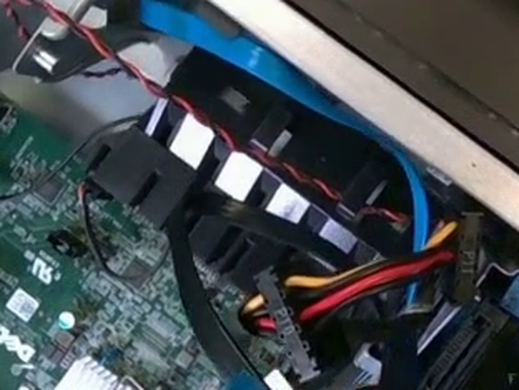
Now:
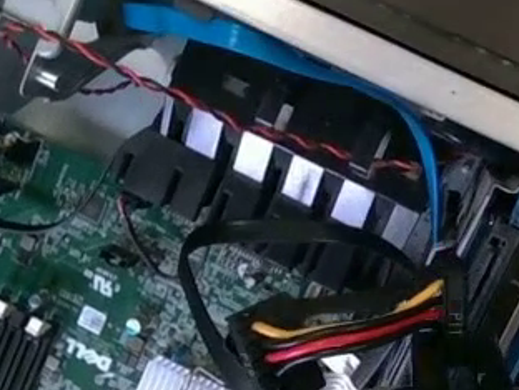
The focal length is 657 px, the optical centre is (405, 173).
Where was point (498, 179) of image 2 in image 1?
[494, 256]
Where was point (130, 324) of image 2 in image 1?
[64, 316]
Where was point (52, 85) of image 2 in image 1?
[48, 67]
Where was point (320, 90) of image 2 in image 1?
[321, 125]
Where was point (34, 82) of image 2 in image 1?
[30, 61]
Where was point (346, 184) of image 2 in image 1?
[330, 223]
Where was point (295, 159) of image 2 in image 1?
[282, 187]
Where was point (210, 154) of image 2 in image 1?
[193, 163]
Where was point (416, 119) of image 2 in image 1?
[418, 175]
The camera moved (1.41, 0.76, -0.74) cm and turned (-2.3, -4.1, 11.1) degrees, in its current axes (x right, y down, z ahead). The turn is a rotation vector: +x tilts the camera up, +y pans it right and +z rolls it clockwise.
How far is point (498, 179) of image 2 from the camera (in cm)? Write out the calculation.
In image 1: (494, 256)
Lens distortion: small
With the camera's turn undone = (494, 256) rotated by (2.3, 4.1, -11.1) degrees = (554, 207)
Parallax in x = 554 - 498 = 56 px
Pixels from centre = 554 - 405 = 149 px
Depth = (focal length · move right - pixels from centre · move ahead) / parallax = (657 · 1.41 - 149 · (-0.74)) / 56 = (926.37 - (-110.26)) / 56 = 1036.63 / 56 = 18.5 cm
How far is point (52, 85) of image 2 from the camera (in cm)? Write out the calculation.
In image 1: (48, 67)
Lens distortion: small
With the camera's turn undone = (48, 67) rotated by (2.3, 4.1, -11.1) degrees = (89, 109)
Parallax in x = 89 - 52 = 37 px
Pixels from centre = 89 - 405 = -316 px
Depth = (focal length · move right - pixels from centre · move ahead) / parallax = (657 · 1.41 - (-316) · (-0.74)) / 37 = (926.37 - 233.84) / 37 = 692.53 / 37 = 18.7 cm
